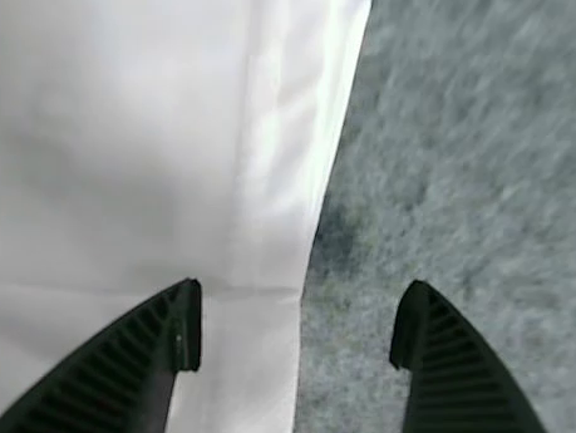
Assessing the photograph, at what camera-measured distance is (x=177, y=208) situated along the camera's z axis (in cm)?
14.6

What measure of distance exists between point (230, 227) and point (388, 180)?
0.04 meters

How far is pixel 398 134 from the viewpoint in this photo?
14.7cm

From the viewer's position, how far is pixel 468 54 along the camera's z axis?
0.15m

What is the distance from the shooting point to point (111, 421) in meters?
0.09

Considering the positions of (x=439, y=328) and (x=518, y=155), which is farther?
(x=518, y=155)

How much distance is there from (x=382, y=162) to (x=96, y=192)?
74 millimetres

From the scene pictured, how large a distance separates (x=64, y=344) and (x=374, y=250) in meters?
0.08

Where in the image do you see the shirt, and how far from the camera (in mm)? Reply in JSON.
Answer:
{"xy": [289, 144], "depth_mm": 146}

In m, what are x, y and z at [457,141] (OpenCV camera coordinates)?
(0.043, -0.019, 0.147)

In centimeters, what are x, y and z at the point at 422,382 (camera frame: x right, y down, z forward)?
(2.2, 2.7, 9.6)

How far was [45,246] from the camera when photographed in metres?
0.14

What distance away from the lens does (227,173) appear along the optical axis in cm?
14.6

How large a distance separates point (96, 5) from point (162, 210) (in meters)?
0.06

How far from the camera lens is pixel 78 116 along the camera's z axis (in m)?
0.14

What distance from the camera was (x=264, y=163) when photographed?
0.479ft
